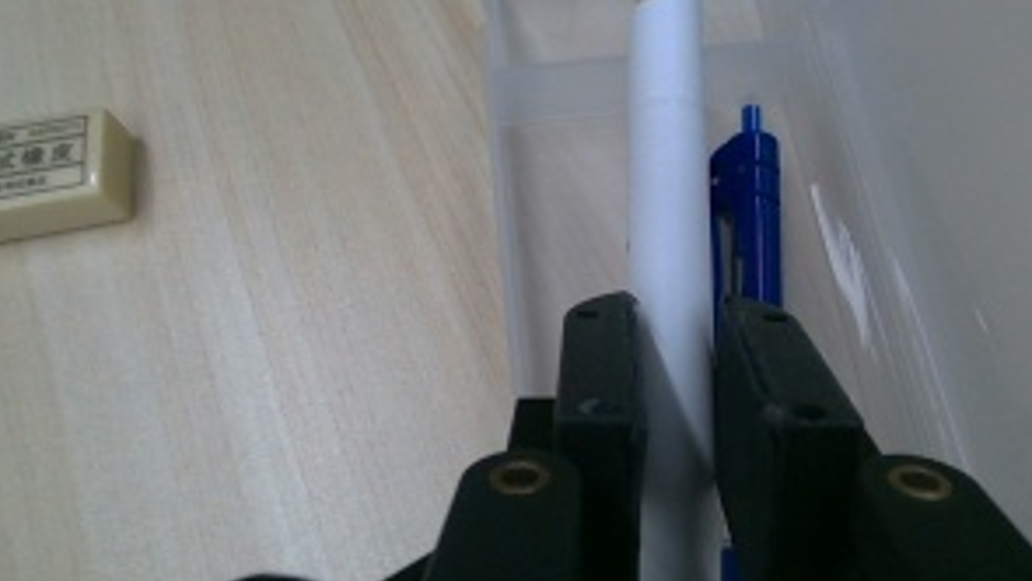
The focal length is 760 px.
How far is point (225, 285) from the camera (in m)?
0.162
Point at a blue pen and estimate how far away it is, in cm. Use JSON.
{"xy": [743, 204], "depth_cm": 15.8}
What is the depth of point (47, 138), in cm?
16.0
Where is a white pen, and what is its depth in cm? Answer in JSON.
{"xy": [666, 197], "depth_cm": 9.5}
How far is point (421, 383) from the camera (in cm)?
15.5
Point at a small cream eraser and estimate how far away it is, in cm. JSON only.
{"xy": [40, 176], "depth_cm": 15.7}
